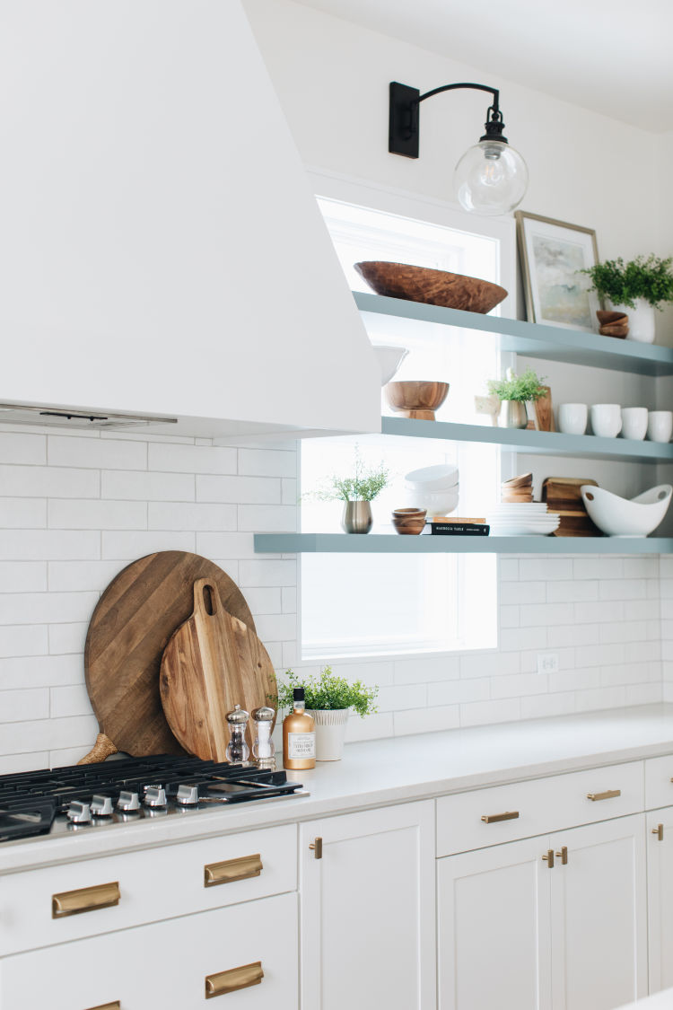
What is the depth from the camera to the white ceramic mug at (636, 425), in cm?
358.4
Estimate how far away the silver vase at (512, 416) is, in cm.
324.6
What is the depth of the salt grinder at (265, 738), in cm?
252.1
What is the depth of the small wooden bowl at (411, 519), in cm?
298.0
